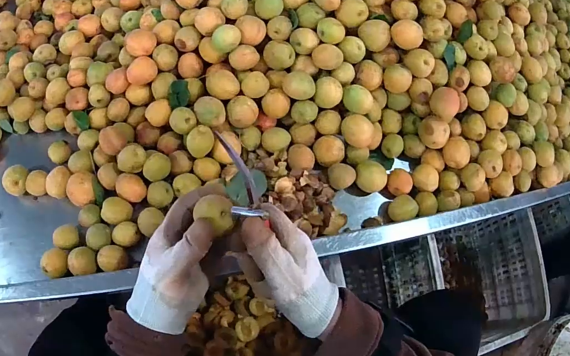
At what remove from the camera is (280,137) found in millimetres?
523

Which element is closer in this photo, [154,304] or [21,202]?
[154,304]

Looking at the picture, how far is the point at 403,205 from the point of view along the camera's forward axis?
49.3cm

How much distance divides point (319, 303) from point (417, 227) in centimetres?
25.4

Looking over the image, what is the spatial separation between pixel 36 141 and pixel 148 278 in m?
0.435

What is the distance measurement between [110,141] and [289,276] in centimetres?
32.6

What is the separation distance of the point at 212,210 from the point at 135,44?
1.090ft

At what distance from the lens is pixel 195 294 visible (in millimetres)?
319

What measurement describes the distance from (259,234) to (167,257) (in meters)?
0.087

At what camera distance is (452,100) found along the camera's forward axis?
0.495m

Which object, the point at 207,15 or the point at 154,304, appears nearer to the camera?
the point at 154,304

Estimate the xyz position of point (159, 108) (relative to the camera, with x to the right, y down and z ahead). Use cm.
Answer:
(-18.2, -10.6, 47.4)

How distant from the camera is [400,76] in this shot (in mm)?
498

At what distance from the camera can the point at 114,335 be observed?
273mm

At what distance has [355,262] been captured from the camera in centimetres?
93.7

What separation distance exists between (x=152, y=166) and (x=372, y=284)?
0.684m

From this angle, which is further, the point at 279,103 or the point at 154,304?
the point at 279,103

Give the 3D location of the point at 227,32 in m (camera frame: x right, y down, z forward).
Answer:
(-0.076, -0.213, 0.460)

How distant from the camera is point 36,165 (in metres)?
0.500

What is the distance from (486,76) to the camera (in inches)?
19.35

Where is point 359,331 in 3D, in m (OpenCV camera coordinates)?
(0.073, 0.138, 0.286)
